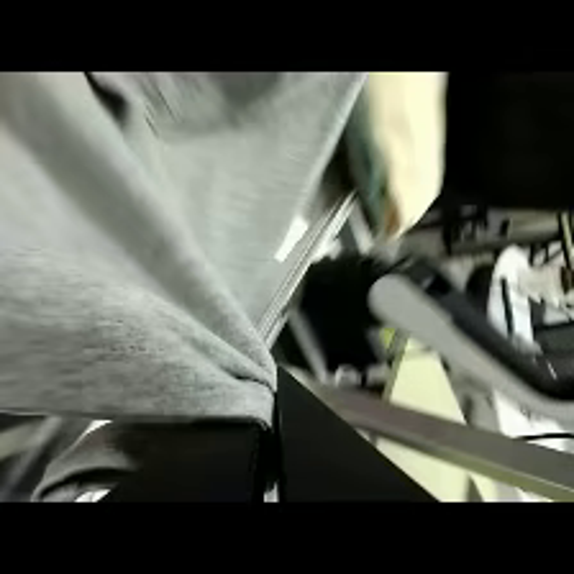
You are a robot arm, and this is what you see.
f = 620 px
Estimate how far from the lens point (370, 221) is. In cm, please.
Around 92.9 centimetres.

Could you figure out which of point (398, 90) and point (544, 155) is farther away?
I think point (544, 155).

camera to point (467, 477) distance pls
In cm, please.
The depth is 109.6 centimetres.

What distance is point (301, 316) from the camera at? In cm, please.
Depth: 73.8 centimetres.

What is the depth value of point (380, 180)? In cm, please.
Depth: 89.2 centimetres.

